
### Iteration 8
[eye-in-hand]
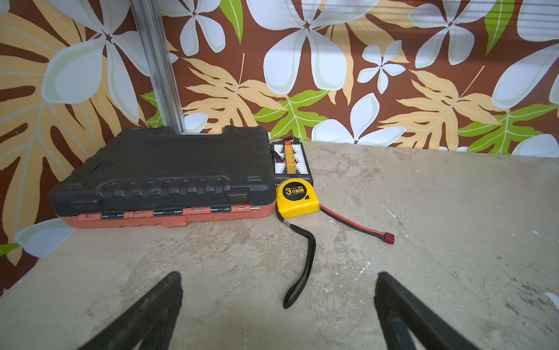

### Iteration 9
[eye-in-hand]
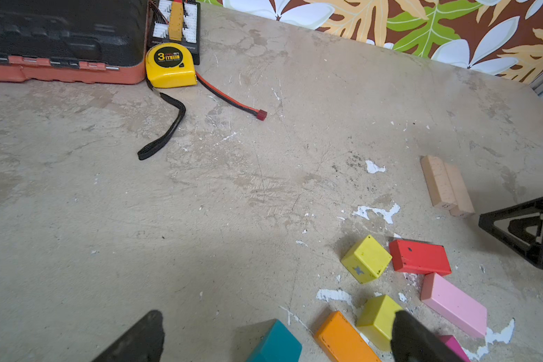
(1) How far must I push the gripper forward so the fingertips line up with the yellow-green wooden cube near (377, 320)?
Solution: Approx. 6.6cm.
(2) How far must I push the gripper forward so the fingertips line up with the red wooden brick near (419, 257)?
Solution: Approx. 13.4cm.
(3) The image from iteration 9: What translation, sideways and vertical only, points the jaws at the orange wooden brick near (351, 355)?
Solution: Right by 6.2cm; down by 10.8cm.
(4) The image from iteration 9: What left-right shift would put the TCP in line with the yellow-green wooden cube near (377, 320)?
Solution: Right by 8.4cm.
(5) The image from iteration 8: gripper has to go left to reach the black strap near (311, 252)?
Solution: No.
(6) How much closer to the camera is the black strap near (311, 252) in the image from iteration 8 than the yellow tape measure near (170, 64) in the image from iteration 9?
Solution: 6.0cm.
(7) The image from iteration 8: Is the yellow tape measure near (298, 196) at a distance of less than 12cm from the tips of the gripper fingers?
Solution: No.
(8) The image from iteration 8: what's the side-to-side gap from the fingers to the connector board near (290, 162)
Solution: Right by 2.6cm.
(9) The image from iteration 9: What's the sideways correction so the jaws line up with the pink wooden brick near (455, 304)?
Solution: Right by 18.1cm.
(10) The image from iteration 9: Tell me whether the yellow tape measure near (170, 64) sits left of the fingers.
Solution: Yes.
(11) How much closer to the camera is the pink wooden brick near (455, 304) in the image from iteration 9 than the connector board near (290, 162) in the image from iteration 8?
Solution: 11.8cm.
